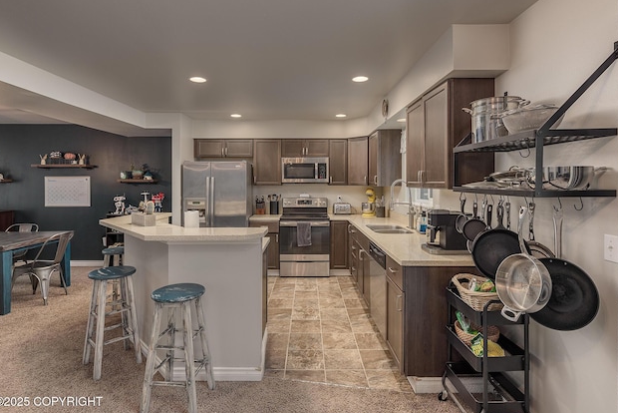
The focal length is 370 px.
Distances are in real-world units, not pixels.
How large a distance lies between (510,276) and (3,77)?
3.88m

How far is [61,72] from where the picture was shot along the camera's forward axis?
3426mm

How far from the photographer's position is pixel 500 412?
6.33 feet

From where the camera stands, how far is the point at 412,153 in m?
3.34

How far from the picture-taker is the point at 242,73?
341 cm

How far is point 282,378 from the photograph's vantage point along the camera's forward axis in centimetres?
260

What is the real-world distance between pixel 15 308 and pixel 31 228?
6.59ft

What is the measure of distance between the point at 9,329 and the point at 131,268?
5.76ft

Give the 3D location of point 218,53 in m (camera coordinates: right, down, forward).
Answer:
(-0.72, -1.22, 2.92)

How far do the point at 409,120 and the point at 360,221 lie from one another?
1785 millimetres

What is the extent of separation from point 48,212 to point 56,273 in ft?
3.89

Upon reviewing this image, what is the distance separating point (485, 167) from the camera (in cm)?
257

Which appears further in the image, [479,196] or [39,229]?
[39,229]

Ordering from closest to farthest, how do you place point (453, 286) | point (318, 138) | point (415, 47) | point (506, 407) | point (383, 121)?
point (506, 407) → point (453, 286) → point (415, 47) → point (383, 121) → point (318, 138)

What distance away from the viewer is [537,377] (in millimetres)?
2060

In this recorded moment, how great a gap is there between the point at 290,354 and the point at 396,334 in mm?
889

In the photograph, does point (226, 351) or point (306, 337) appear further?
point (306, 337)

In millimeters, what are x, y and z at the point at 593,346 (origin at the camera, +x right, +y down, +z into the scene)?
(1310, 645, 1672)

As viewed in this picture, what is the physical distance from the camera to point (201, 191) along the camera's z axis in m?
5.23

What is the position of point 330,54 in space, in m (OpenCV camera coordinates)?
(0.17, -1.22, 2.95)

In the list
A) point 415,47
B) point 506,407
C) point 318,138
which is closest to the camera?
point 506,407

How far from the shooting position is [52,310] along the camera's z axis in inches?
159

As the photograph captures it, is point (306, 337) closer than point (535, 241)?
No
